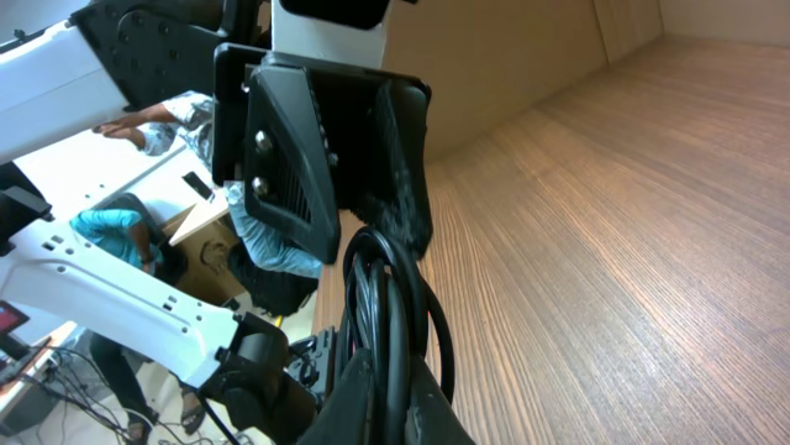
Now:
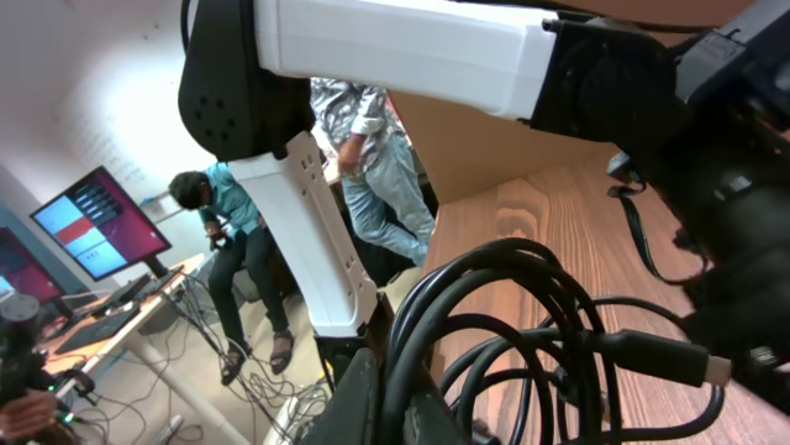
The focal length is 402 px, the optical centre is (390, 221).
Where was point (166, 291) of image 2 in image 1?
[28, 372]
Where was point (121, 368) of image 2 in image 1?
out of view
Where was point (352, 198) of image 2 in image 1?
[245, 229]
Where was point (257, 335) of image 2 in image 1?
[162, 397]
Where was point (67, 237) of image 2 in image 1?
out of view
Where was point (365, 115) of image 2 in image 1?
hidden
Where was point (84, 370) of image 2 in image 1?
out of view
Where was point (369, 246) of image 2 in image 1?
[273, 274]
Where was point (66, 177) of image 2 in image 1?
out of view
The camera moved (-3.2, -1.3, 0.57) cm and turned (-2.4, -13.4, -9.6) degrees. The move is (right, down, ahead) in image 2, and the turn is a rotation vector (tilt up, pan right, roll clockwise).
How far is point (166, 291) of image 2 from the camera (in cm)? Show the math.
Match in image 1: (28, 372)
Lens distortion: small
With the camera's turn undone = (28, 372) rotated by (2.4, 13.4, 9.6) degrees = (159, 286)
Shift in x = 159 − 166 = -7 px, too small to triangulate
Depth ≈ 151.1 cm
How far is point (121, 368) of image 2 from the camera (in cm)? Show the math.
Match in image 1: out of view, so can't triangulate
Depth ≈ 343.6 cm
